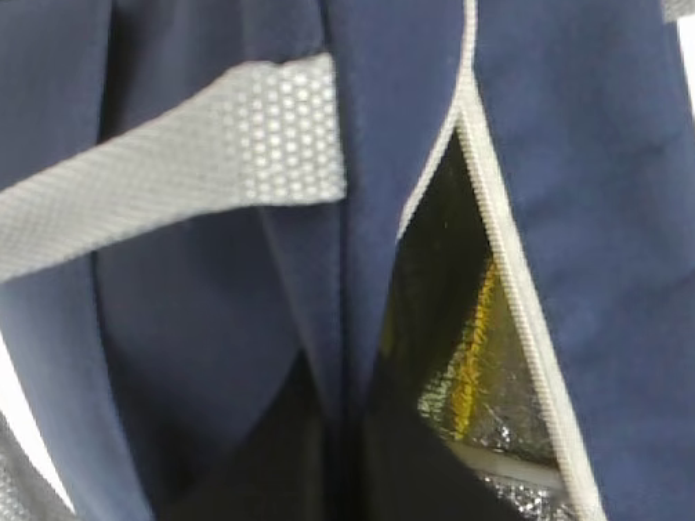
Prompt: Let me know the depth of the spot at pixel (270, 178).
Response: approx. 10 centimeters

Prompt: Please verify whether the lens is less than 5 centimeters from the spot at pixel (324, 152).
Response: no

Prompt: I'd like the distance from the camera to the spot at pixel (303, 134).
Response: approx. 10 centimeters

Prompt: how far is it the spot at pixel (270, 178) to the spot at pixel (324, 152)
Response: approx. 1 centimeter

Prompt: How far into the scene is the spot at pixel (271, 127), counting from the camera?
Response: approx. 10 centimeters

